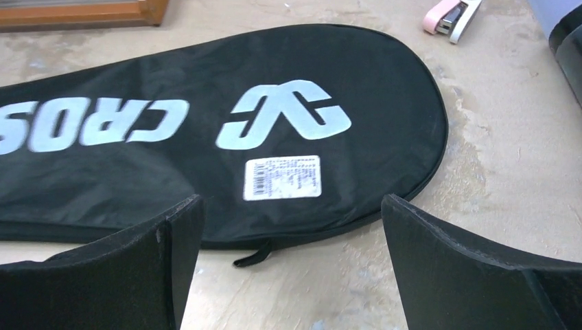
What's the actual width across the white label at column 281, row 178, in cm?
3.3 centimetres
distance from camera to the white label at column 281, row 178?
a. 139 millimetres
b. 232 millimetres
b.
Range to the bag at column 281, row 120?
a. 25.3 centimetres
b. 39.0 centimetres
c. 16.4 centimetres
a.
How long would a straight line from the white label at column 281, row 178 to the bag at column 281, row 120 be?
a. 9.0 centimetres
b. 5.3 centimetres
b.
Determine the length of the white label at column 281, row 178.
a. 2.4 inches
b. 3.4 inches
a.
